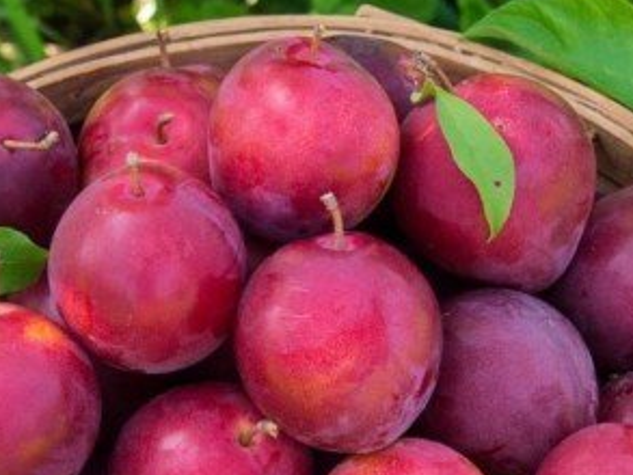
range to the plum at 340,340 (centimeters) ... 50.6
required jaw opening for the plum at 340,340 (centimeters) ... 4.6
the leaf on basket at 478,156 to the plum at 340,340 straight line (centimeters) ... 5.5
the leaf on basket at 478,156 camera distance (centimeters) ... 51.7
